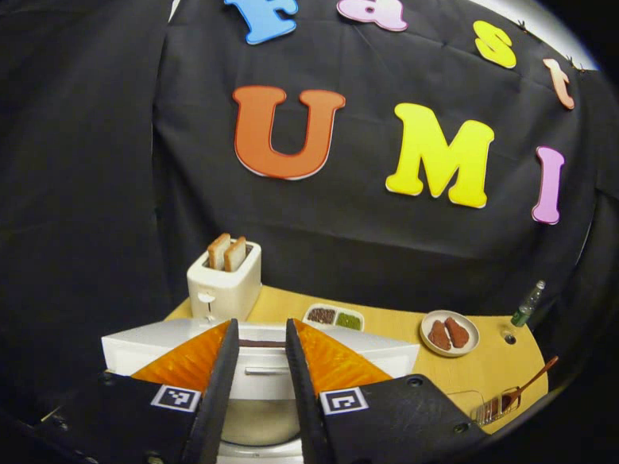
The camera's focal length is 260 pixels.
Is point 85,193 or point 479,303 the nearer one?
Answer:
point 85,193
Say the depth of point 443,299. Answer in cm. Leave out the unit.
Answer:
76.8
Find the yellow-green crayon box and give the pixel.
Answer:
Not in frame
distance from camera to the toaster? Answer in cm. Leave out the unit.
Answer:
43.3
